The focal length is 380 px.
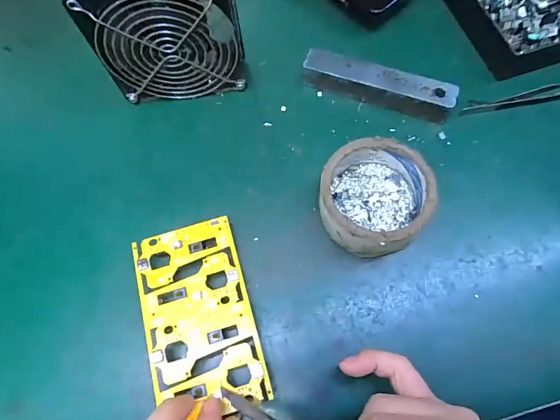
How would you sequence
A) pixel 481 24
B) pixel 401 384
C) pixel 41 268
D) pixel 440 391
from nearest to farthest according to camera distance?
pixel 401 384 < pixel 440 391 < pixel 41 268 < pixel 481 24

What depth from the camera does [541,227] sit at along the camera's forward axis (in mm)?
310

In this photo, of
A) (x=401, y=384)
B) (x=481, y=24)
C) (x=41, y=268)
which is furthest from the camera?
(x=481, y=24)

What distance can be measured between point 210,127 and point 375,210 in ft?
0.567

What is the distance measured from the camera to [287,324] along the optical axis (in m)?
0.294

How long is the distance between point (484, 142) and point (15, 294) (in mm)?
423

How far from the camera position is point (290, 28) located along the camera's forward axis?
39.8cm

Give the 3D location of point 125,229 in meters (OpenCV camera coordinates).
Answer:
(-0.133, 0.017, 0.326)

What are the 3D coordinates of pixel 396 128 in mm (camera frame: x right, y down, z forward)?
(109, -76, 353)

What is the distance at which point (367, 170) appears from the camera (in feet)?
1.079

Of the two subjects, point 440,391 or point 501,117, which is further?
point 501,117

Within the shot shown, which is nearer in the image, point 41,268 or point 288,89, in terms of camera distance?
point 41,268

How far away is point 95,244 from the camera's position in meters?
0.322

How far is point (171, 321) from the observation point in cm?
28.2

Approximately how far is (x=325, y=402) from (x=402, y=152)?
19.6 cm

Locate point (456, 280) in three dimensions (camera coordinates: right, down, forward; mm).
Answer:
(140, 56, 301)

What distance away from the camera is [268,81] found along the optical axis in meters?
0.377

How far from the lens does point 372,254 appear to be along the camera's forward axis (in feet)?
0.985

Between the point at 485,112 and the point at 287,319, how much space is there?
10.20 inches

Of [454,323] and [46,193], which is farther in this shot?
[46,193]

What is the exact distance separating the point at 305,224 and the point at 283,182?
0.144 feet

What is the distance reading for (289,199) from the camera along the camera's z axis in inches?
12.99

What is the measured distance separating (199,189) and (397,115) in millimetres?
195
